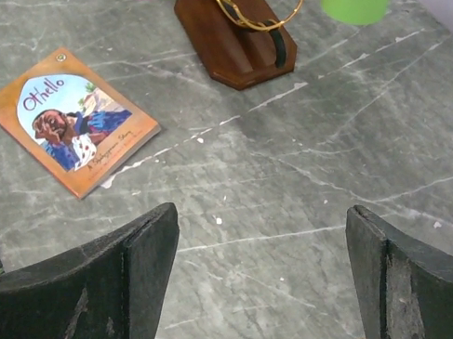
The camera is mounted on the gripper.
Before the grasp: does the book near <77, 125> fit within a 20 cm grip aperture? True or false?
true
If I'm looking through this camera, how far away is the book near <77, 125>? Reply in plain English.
The depth of the book near <77, 125> is 46.1 cm.
